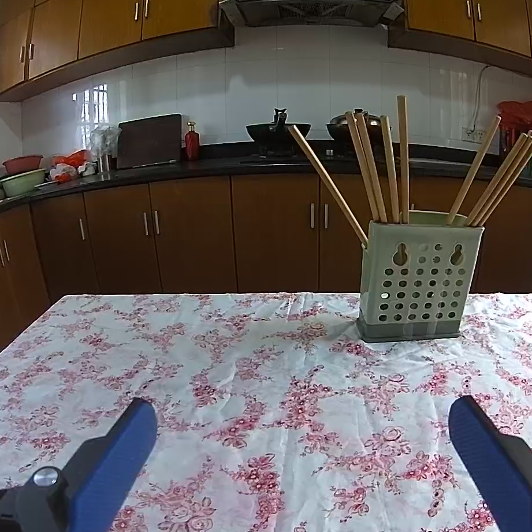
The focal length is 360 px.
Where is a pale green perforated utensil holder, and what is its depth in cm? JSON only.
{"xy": [416, 269], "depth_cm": 37.8}
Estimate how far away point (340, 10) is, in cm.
137.2
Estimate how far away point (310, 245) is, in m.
1.577
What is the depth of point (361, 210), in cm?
150.9
